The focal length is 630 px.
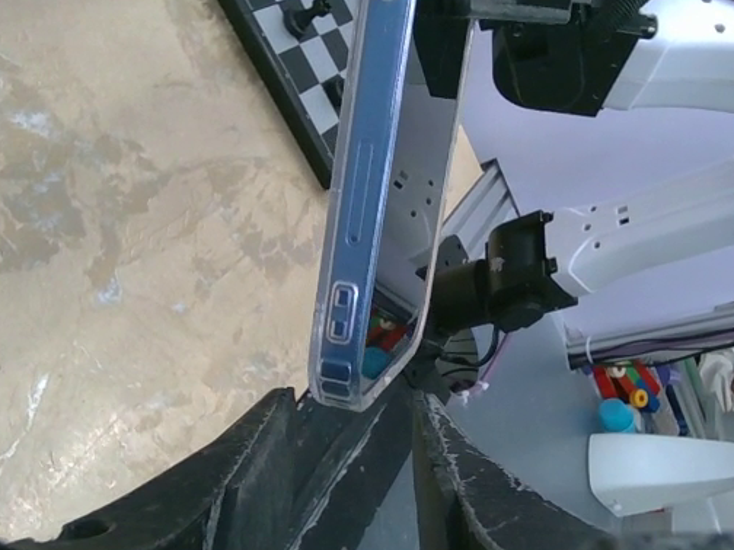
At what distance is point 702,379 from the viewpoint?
1.517m

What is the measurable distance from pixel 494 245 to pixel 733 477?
1.606ft

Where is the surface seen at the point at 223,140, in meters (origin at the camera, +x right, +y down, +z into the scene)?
(-0.105, -0.098, 0.465)

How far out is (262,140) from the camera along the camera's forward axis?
500 millimetres

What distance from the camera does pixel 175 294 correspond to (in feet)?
1.308

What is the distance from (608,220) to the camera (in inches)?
19.29

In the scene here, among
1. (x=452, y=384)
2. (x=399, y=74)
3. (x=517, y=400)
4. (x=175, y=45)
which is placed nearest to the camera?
(x=399, y=74)

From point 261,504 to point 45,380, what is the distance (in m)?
0.253

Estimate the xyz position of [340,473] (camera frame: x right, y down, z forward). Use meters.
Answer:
(-0.020, 0.149, 0.465)

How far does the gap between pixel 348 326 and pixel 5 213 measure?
28.1cm

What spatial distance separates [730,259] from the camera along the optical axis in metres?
0.763

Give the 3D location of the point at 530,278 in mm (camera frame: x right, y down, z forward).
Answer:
(137, 3, 518)

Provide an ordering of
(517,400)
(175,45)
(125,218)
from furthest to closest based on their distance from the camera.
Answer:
(517,400), (175,45), (125,218)

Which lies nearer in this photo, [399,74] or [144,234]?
[399,74]

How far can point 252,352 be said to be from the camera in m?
0.436

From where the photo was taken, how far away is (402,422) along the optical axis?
538 millimetres

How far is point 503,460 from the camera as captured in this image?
669 mm

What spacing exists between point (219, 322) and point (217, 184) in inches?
3.99

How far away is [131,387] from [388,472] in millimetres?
234

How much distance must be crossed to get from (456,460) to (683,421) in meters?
1.462

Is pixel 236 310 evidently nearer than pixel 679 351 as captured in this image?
Yes

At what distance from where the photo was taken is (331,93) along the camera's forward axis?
55.2cm

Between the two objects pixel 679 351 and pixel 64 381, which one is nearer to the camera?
pixel 64 381
